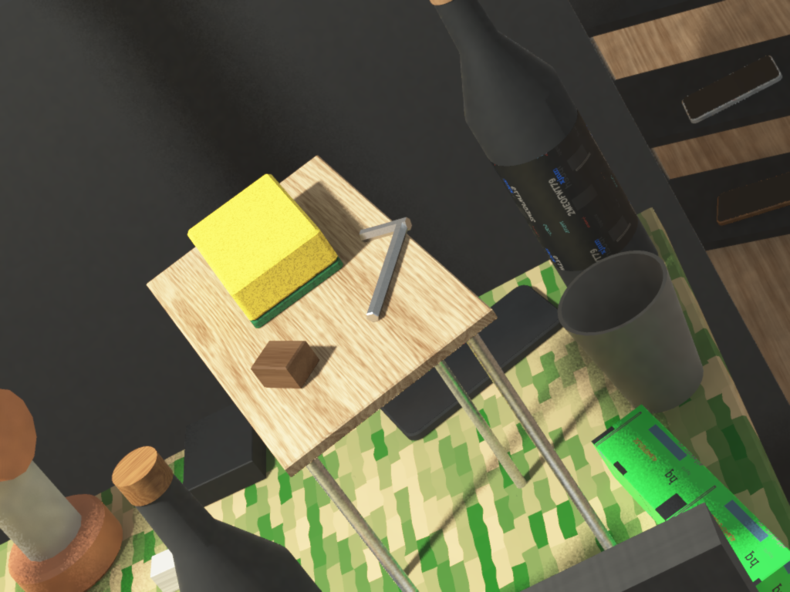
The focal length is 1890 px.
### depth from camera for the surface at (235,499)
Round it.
1.5 m from the camera.

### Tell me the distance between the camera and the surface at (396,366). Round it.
1.0 m.

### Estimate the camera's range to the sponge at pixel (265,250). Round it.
Roughly 1.1 m from the viewpoint.

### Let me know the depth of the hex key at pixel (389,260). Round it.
1.1 m.

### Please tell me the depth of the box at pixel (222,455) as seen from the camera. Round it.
Estimated at 1.5 m.

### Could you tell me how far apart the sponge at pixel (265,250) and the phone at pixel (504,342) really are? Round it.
My estimate is 0.4 m.

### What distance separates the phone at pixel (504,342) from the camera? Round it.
About 1.5 m from the camera.

